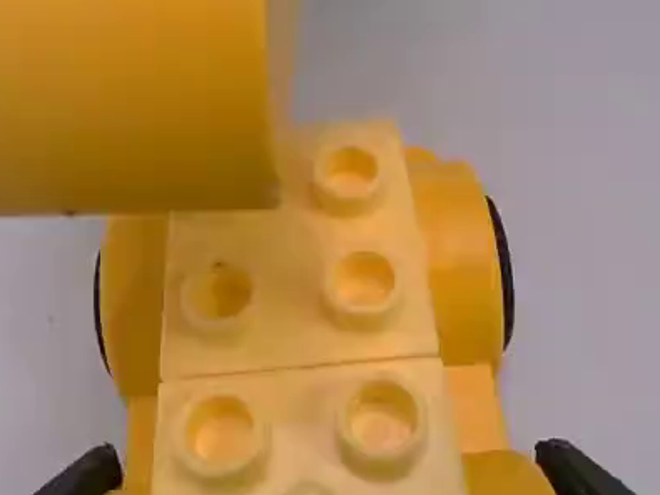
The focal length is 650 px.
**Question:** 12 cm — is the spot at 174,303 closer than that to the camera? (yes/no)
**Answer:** Yes

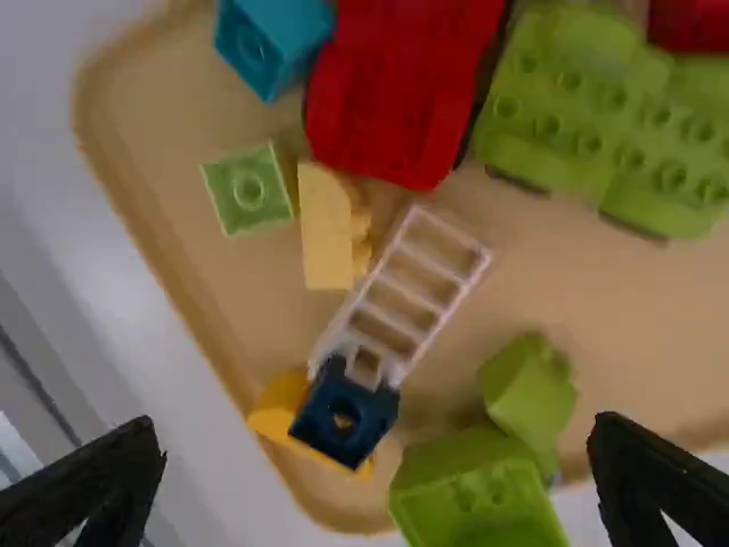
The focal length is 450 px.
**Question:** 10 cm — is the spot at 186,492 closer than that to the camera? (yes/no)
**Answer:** No

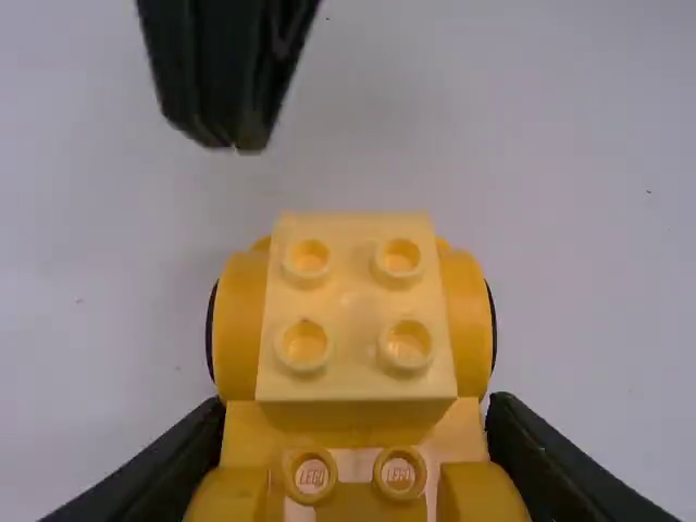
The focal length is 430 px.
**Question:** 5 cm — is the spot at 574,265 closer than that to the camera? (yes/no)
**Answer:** No

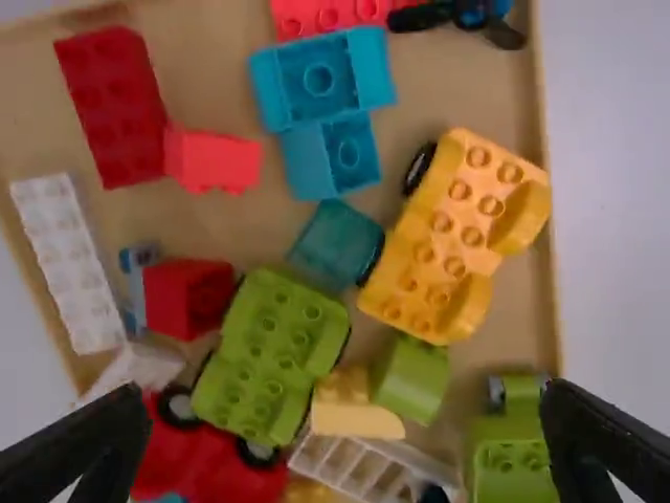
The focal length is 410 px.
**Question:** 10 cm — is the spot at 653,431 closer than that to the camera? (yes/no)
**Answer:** Yes

